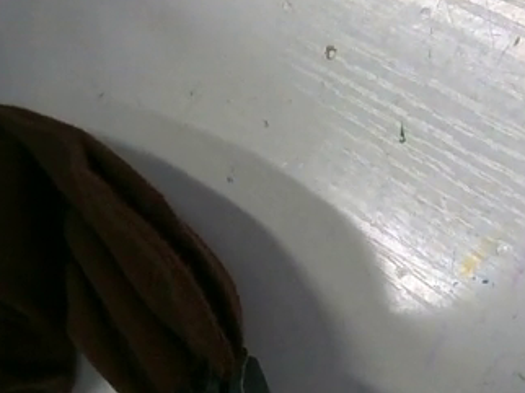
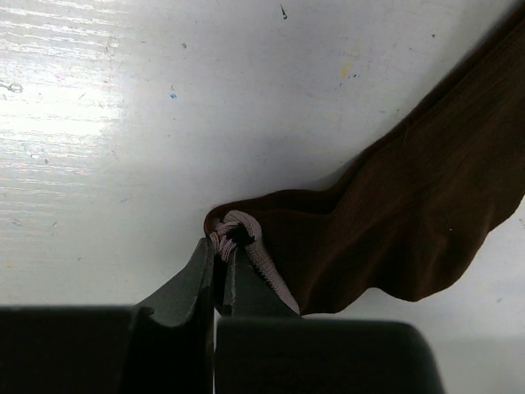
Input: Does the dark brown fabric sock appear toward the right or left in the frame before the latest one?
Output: left
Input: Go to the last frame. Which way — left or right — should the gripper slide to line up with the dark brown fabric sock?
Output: right
